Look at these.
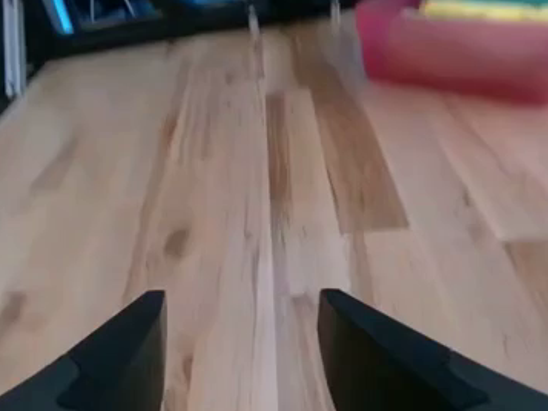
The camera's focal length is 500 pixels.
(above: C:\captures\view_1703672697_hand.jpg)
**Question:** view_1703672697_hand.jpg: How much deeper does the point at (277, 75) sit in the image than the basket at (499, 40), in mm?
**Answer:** Roughly 131 millimetres

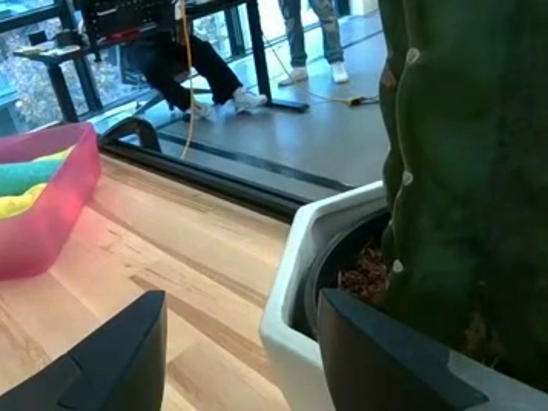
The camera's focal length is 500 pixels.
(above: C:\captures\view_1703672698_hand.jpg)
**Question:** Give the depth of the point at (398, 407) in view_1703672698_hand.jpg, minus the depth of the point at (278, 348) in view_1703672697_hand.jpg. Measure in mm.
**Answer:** -187 millimetres

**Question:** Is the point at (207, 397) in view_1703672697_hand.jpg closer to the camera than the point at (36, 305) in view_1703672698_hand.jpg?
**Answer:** Yes

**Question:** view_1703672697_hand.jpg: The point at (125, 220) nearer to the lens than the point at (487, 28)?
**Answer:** Yes

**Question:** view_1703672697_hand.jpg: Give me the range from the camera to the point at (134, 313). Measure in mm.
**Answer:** Roughly 88 millimetres

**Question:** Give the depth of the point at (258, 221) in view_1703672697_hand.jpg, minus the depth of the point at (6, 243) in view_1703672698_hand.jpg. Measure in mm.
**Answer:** -75 millimetres

